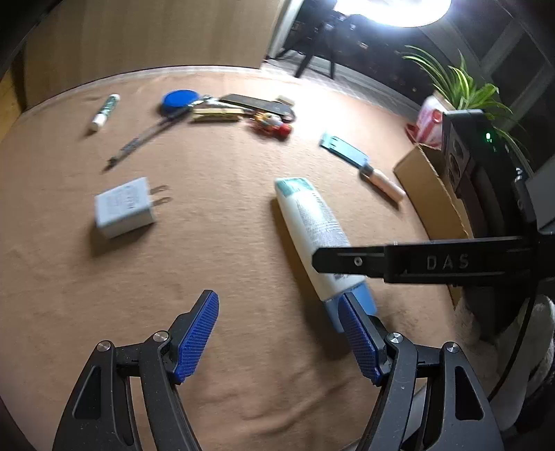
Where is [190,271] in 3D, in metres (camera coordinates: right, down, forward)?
(-0.065, 0.026, 0.147)

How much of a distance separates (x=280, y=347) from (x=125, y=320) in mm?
117

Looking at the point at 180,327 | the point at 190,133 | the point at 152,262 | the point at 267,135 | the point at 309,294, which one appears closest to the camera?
the point at 180,327

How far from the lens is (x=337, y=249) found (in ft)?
0.451

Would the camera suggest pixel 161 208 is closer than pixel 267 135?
Yes

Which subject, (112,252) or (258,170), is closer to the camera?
(112,252)

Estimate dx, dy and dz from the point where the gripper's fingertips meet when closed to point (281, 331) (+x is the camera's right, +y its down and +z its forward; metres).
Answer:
(0.002, 0.037, 0.019)

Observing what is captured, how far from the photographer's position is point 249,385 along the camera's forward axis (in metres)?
0.124

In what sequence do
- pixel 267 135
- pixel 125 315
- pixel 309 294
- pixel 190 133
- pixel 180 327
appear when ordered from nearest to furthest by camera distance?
1. pixel 180 327
2. pixel 125 315
3. pixel 309 294
4. pixel 190 133
5. pixel 267 135

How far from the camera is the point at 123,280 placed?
0.414 ft

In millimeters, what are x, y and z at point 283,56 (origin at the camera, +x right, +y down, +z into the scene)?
(14, -458, 398)

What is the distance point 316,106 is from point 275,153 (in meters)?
0.170

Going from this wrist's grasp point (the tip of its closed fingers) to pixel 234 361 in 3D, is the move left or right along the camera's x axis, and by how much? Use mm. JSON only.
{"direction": "left", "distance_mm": 31}

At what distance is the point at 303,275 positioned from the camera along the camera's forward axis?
0.573 feet

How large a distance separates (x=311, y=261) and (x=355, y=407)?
0.141m

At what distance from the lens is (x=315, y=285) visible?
16.0 centimetres

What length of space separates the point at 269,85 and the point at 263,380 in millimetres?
404

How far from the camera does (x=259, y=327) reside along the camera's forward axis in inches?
5.76

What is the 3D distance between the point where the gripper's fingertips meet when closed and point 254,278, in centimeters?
3.6

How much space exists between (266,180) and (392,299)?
0.584ft

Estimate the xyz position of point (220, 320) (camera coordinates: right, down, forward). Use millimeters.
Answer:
(-41, 59, 140)

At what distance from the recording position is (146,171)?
0.168m

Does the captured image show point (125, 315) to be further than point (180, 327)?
Yes

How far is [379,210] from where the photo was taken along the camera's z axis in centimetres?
24.3

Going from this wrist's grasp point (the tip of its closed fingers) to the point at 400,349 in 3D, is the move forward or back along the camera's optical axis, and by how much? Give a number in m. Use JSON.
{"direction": "back", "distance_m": 0.067}

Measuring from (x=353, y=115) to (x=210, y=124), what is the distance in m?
0.277

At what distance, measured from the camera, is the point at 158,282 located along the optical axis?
13.6 cm
